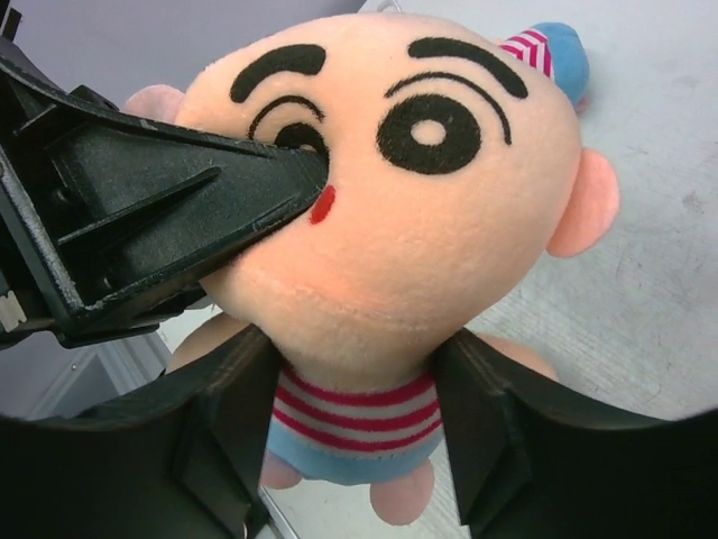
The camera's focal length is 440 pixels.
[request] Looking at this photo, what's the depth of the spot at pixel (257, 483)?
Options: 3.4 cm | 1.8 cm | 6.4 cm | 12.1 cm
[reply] 12.1 cm
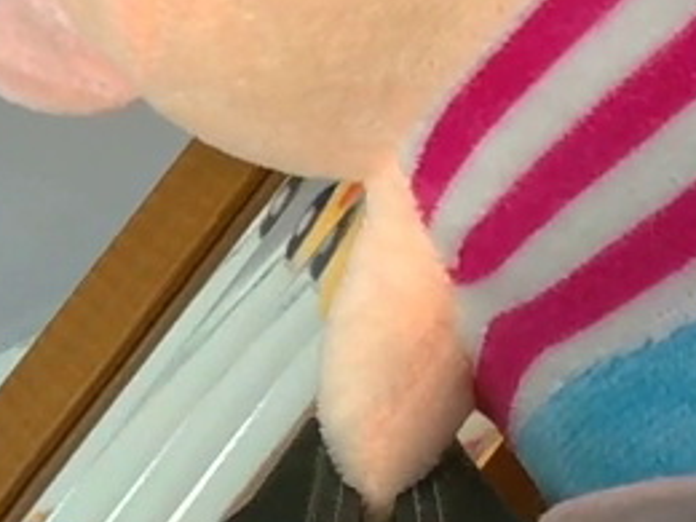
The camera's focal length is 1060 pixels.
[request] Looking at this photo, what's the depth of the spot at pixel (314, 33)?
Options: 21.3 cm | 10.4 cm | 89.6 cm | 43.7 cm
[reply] 10.4 cm
